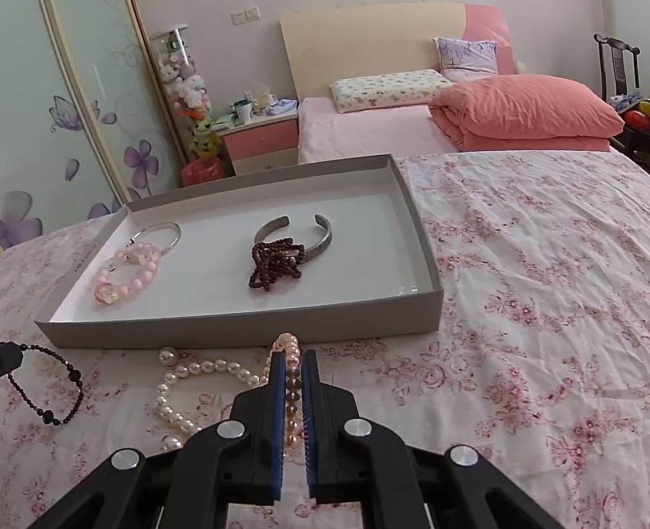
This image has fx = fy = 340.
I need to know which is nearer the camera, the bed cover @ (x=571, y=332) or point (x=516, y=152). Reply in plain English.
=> Of the bed cover @ (x=571, y=332) and point (x=516, y=152), the lower depth value goes to the bed cover @ (x=571, y=332).
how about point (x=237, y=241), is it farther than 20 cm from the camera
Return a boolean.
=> True
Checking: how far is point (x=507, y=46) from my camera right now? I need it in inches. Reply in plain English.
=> Relative to the camera, point (x=507, y=46) sits at a depth of 66.2 in.
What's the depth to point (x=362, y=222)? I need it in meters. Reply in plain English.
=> The distance between the lens and point (x=362, y=222) is 0.304 m.
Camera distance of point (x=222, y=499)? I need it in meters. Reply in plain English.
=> Point (x=222, y=499) appears at a camera distance of 0.057 m.
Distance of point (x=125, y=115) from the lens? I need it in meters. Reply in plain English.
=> Point (x=125, y=115) has a depth from the camera of 1.515 m.
